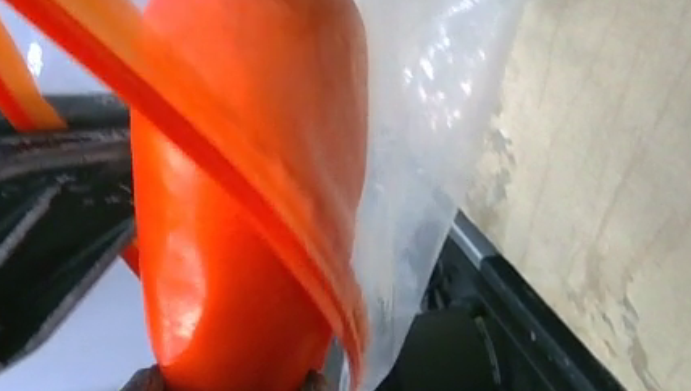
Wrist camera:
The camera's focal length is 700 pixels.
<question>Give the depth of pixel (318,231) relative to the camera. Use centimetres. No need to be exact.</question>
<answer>12 centimetres</answer>
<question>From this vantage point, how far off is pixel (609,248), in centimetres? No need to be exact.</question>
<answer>30 centimetres</answer>
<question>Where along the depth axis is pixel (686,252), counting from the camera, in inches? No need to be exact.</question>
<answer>10 inches</answer>
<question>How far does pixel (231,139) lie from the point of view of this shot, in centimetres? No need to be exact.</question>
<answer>11 centimetres</answer>
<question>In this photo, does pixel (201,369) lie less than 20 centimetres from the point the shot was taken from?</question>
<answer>Yes</answer>
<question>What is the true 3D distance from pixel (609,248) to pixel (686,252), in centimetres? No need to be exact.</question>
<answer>4 centimetres</answer>
